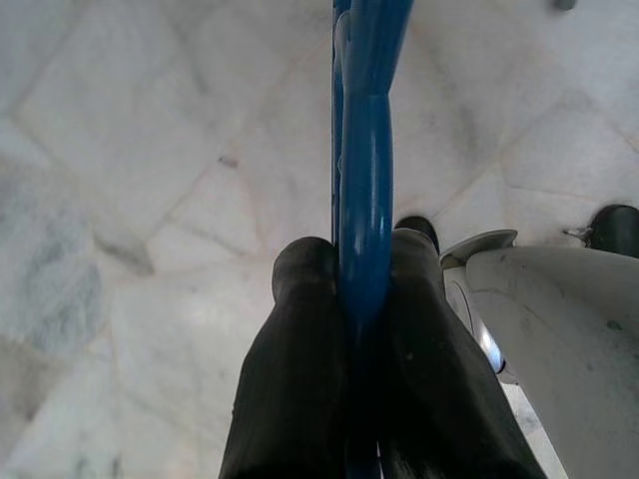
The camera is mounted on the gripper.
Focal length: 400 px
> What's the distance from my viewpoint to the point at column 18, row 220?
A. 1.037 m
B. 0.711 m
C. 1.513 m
B
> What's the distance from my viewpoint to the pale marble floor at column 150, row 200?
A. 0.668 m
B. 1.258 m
A
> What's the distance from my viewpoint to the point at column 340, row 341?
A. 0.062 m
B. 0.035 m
A
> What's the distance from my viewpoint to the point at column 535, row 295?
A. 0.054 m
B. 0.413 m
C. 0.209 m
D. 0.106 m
C
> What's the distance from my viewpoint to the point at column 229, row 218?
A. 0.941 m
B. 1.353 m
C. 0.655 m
C
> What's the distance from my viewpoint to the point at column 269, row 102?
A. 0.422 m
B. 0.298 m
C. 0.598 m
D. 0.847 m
C
